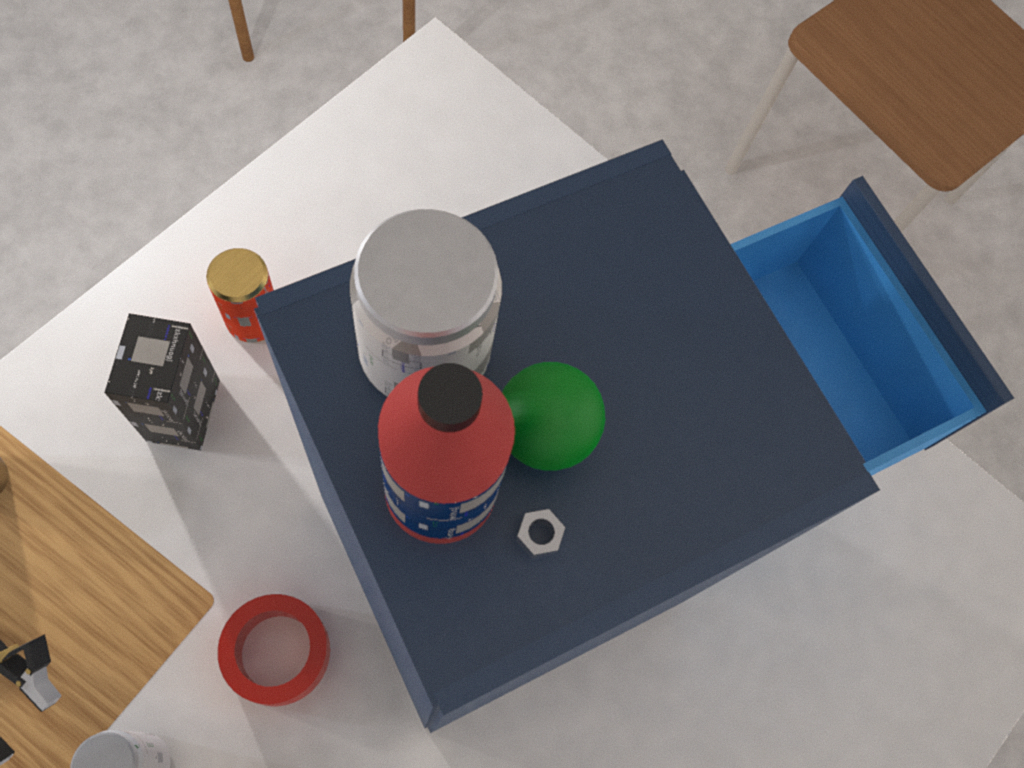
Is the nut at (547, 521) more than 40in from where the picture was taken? No.
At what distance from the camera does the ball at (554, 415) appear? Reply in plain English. About 22.6in.
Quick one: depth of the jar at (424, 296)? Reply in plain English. Estimated at 21.3in.
